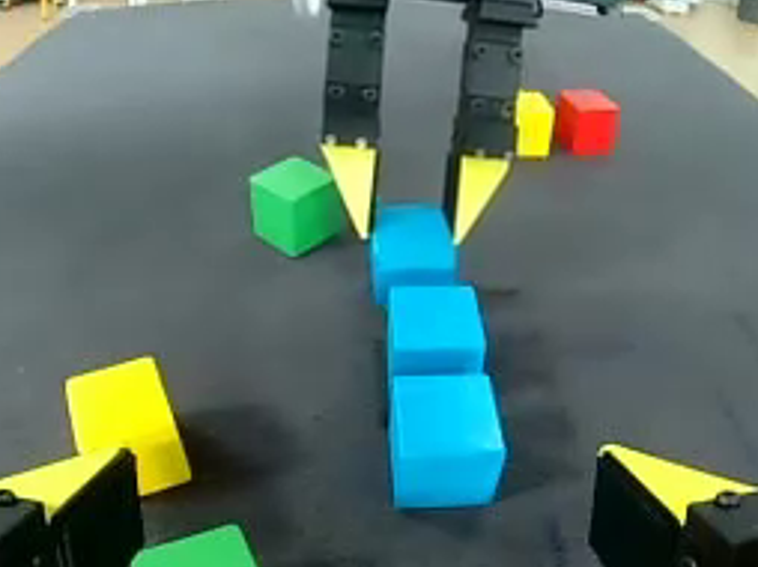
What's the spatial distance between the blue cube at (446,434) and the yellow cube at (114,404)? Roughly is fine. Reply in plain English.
The yellow cube at (114,404) lies at a distance from the blue cube at (446,434) of about 0.10 metres.
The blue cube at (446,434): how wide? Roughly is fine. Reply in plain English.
Side to side, the width of the blue cube at (446,434) is about 0.03 metres.
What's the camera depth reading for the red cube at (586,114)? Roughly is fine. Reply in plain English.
The camera is separated from the red cube at (586,114) by 0.36 metres.
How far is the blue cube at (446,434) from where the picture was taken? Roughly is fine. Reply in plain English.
Measured from the camera, the blue cube at (446,434) is 0.17 metres away.
